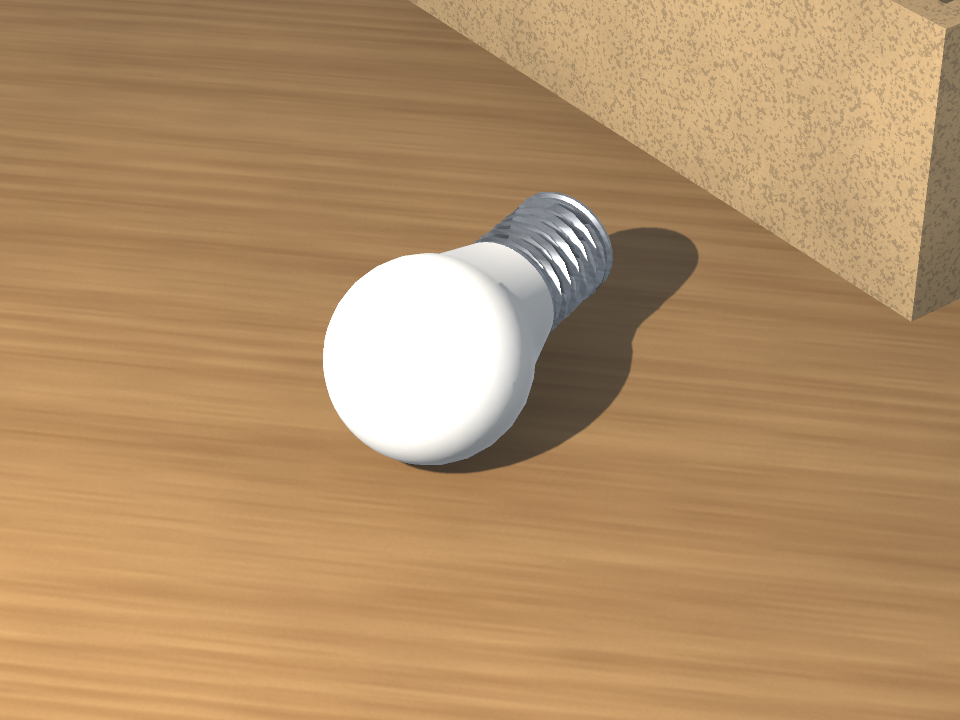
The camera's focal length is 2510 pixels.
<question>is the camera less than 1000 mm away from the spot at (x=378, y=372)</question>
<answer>Yes</answer>
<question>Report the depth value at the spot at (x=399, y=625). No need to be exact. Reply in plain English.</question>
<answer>The spot at (x=399, y=625) is at a depth of 488 mm.</answer>
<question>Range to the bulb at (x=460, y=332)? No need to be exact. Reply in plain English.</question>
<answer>The depth of the bulb at (x=460, y=332) is 502 mm.</answer>
